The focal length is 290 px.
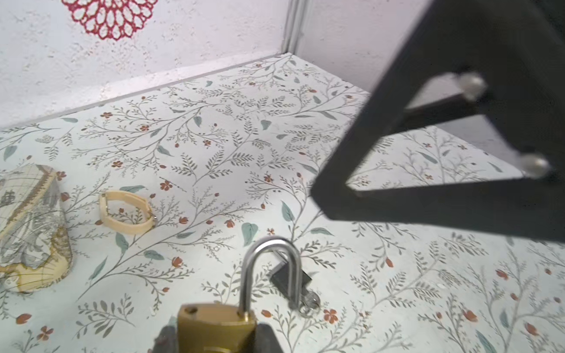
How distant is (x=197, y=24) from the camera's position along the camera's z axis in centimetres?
58.6

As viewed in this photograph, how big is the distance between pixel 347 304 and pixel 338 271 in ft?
0.112

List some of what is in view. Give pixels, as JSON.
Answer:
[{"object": "cream band", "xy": [125, 211]}]

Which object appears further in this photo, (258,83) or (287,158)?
(258,83)

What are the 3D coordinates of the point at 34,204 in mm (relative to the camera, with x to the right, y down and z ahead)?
(-257, 28, 255)

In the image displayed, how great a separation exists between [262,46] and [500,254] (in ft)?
2.028

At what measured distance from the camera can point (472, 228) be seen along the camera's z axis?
94 mm

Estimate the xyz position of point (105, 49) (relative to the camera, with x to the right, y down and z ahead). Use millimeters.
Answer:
(-319, -217, 470)

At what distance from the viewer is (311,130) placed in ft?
1.746

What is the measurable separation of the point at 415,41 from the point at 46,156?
0.455 metres

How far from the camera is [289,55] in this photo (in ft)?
2.502

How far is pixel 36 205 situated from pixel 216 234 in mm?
194

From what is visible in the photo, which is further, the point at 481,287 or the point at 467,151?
the point at 467,151

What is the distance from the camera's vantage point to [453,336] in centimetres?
31.8

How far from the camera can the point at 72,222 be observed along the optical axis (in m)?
0.292

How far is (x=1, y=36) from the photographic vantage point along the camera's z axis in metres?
0.347

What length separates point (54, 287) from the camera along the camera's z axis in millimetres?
241

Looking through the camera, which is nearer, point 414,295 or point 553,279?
point 414,295
